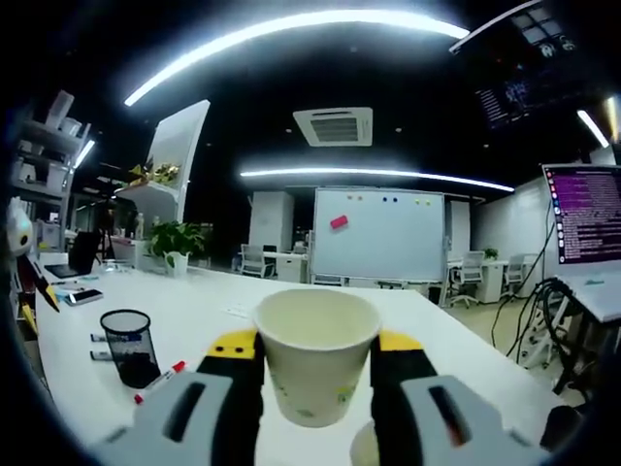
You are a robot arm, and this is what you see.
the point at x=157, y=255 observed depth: 0.9 m
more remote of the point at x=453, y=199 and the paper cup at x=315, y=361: the point at x=453, y=199
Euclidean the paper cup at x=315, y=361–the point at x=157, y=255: 1.2 m
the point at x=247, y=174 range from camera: 4.6 m
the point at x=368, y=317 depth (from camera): 0.1 m
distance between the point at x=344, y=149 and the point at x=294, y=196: 3.2 m
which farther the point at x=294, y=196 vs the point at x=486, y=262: the point at x=294, y=196
